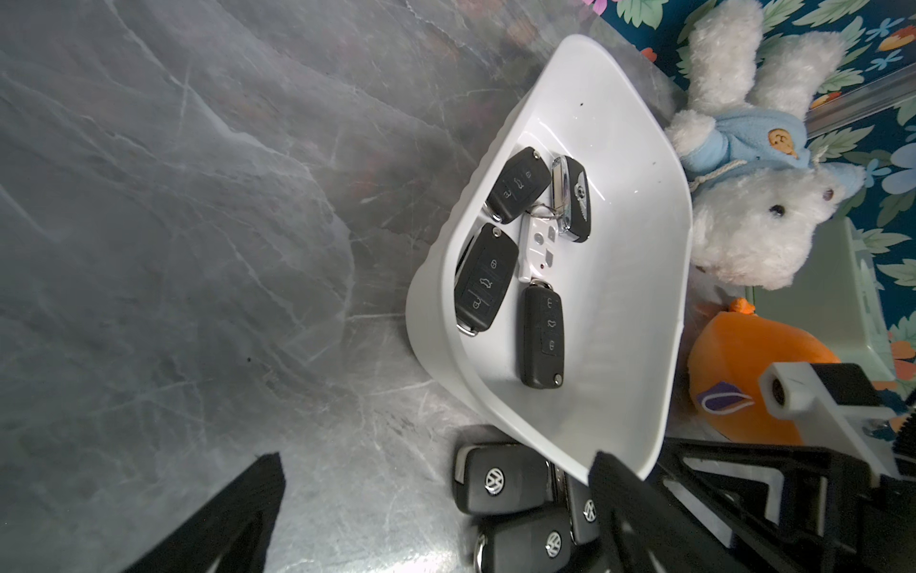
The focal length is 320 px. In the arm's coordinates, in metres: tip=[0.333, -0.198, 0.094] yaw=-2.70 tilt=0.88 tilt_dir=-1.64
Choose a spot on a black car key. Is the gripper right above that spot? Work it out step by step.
Black car key: pixel (523, 180)
Spot straight below the gripper: (361, 434)
Error right in the picture ≈ 0.096 m
Error up in the picture ≈ 0.152 m
Picture right, in the arm's axes = (cos(yaw), sin(yaw)) = (cos(-2.70), sin(-2.70)) = (-0.904, -0.427)
Picture up, in the arm's axes = (-sin(yaw), cos(yaw)) = (0.427, -0.904)
Move = error right × picture right + error up × picture up = 0.096 × (-0.904, -0.427) + 0.152 × (0.427, -0.904) = (-0.022, -0.178) m
New position = tip + move = (0.333, -0.198) + (-0.022, -0.178) = (0.311, -0.376) m
Distance to move = √((-0.022)² + (-0.178)²) = 0.179 m
Lined up (within 0.02 m)? 0.179 ≥ 0.02, so no
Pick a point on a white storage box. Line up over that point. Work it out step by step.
White storage box: pixel (583, 116)
Spot straight below the gripper: (361, 434)
Error right in the picture ≈ 0.150 m
Error up in the picture ≈ 0.214 m
Picture right, in the arm's axes = (cos(yaw), sin(yaw)) = (cos(-2.70), sin(-2.70)) = (-0.904, -0.427)
Picture up, in the arm's axes = (-sin(yaw), cos(yaw)) = (0.427, -0.904)
Move = error right × picture right + error up × picture up = 0.150 × (-0.904, -0.427) + 0.214 × (0.427, -0.904) = (-0.044, -0.258) m
New position = tip + move = (0.333, -0.198) + (-0.044, -0.258) = (0.289, -0.456) m
Distance to move = √((-0.044)² + (-0.258)²) = 0.262 m
Lined up already (within 0.02 m)? 0.262 ≥ 0.02, so no
